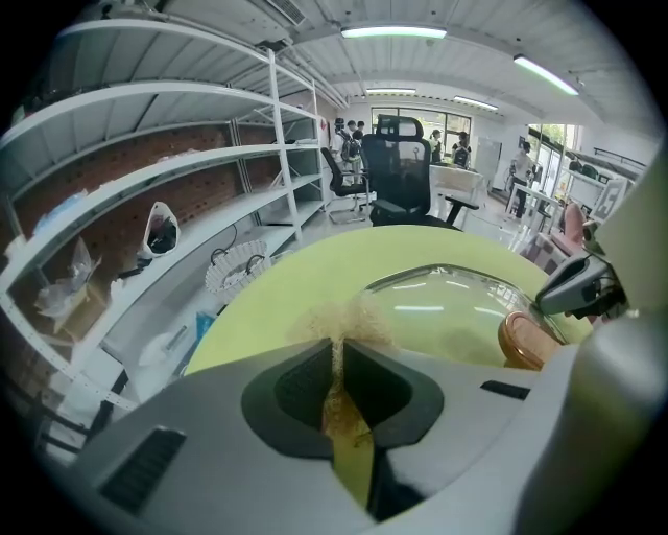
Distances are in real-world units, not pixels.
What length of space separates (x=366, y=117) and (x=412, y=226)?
5750 mm

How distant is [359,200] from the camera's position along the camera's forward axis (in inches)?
117.39

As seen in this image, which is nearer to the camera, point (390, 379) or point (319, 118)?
point (390, 379)

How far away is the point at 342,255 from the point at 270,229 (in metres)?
1.75

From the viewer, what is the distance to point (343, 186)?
1957mm

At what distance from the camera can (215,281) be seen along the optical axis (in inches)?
32.93

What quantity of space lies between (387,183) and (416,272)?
955mm

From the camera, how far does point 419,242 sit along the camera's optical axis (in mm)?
267

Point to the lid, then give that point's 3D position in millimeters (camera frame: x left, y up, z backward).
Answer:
(448,308), at (-131, -53, -157)

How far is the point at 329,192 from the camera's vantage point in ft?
8.98

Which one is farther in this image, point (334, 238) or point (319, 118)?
point (319, 118)

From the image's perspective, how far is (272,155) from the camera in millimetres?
2021

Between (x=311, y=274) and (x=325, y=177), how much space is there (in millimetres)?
2645

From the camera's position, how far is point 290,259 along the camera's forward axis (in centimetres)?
24.6

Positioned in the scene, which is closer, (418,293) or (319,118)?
(418,293)

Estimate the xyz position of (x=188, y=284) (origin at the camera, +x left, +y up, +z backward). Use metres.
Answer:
(1.239, -0.185, -1.040)

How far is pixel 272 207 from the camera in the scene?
2.24 m

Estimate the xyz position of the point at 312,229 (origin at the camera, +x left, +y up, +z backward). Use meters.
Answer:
(0.315, 0.465, -2.141)

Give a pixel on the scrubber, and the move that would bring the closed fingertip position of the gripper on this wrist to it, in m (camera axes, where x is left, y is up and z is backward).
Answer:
(337, 332), offset (0.006, 0.003, 0.002)
